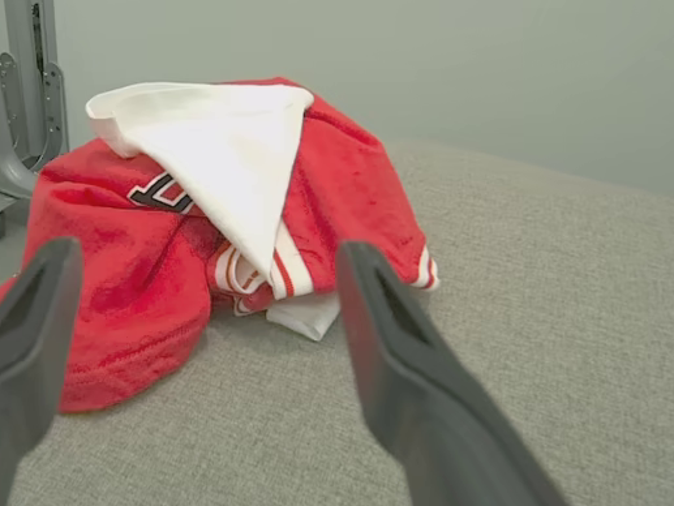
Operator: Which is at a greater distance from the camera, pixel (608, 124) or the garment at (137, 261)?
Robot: The farther one is pixel (608, 124).
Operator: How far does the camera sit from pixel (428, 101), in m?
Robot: Its depth is about 0.817 m.
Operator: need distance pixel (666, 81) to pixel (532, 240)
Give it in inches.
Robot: I'd say 17.4 in.
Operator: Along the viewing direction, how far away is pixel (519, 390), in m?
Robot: Close to 0.302 m.
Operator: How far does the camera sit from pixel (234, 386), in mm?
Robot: Its depth is about 280 mm.
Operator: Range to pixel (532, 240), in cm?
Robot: The depth is 40.9 cm.
